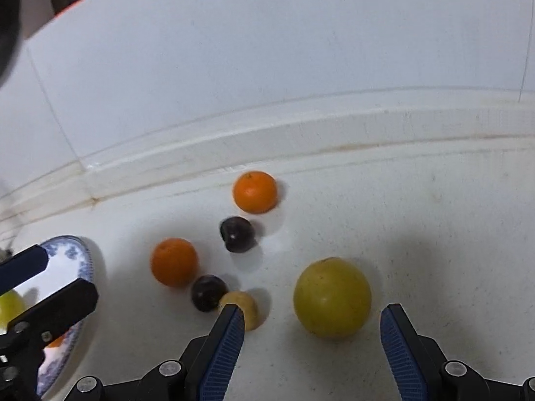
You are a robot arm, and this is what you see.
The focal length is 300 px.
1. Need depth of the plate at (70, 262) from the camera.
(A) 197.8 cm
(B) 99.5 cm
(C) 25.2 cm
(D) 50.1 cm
C
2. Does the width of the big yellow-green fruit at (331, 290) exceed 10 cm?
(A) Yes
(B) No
B
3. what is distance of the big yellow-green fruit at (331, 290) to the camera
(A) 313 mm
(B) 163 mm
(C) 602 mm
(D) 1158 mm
B
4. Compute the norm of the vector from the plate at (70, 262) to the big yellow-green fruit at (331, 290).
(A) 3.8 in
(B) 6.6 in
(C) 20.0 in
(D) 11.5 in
D
